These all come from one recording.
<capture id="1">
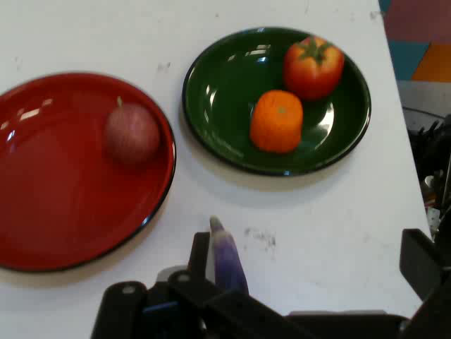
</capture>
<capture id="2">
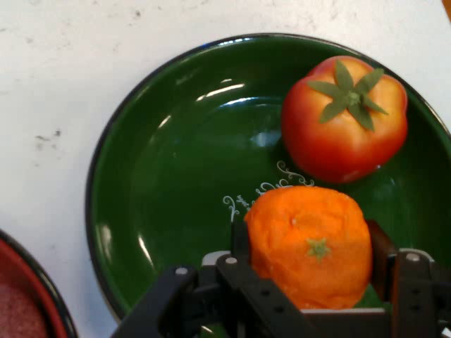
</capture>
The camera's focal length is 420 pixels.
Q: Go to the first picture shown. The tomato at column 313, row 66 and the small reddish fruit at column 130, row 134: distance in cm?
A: 22.2 cm
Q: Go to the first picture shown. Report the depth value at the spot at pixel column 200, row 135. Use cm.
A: 48.2 cm
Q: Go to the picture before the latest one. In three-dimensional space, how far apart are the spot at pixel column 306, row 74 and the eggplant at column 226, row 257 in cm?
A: 23.4 cm
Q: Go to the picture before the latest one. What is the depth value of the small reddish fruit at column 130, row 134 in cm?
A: 45.4 cm
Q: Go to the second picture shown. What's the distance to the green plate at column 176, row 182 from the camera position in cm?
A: 28.0 cm
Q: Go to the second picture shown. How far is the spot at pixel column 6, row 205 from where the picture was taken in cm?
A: 27.6 cm
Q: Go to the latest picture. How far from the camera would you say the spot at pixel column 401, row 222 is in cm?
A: 27.1 cm
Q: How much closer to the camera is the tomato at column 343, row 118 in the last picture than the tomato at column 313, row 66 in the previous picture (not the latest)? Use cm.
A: 26.4 cm
